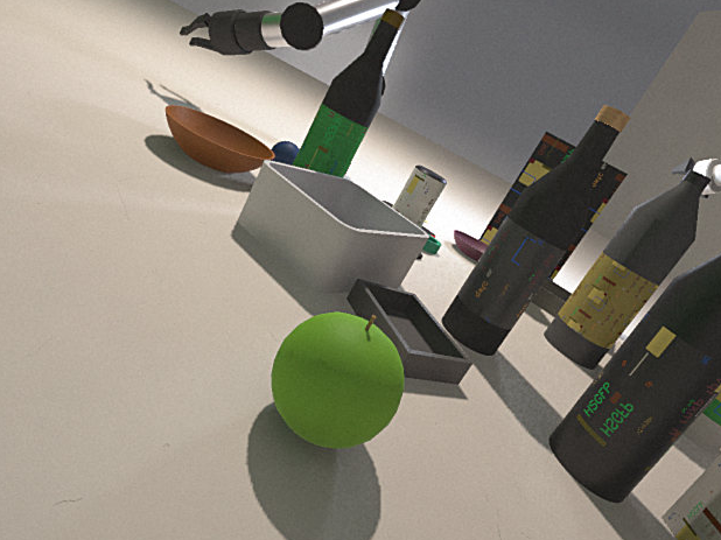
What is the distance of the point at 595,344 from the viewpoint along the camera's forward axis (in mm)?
693

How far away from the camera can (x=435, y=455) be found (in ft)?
1.159

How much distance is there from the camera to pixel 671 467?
1.783 ft

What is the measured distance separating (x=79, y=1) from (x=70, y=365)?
1643 millimetres

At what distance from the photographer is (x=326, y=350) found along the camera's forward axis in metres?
0.273

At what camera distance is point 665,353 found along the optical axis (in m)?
0.378

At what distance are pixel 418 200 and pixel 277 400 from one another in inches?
23.96

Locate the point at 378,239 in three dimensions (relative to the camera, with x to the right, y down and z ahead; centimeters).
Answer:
(2.0, -3.3, 50.9)

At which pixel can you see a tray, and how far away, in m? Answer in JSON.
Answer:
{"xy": [412, 330], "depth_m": 0.516}

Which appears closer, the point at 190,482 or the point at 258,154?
the point at 190,482

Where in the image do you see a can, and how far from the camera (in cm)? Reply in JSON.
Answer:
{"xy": [419, 195], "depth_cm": 83.6}

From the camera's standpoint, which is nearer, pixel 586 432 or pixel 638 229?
pixel 586 432

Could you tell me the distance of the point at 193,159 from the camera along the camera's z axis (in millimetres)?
665

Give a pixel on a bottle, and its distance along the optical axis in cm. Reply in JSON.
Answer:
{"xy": [530, 243], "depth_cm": 51.0}

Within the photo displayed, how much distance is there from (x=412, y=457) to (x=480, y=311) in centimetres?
24.3

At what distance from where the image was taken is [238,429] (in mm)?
284

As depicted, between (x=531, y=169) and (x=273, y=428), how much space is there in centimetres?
89.5

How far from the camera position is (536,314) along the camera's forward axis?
2.754ft

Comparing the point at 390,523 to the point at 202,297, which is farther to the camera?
the point at 202,297

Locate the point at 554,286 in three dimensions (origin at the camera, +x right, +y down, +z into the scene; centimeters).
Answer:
(41.0, 3.3, 100.0)
